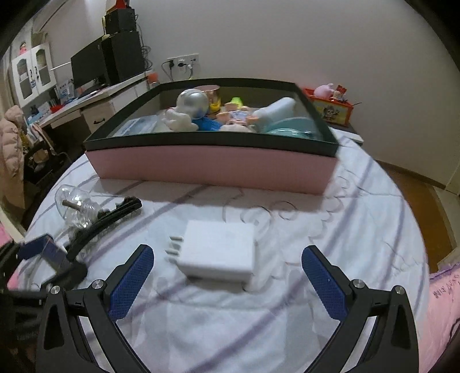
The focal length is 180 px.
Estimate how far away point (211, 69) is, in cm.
99.0
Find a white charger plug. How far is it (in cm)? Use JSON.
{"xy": [221, 252], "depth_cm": 10.8}
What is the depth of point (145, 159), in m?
0.160
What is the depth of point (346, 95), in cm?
90.9
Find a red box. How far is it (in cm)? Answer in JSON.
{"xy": [330, 108], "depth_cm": 85.5}
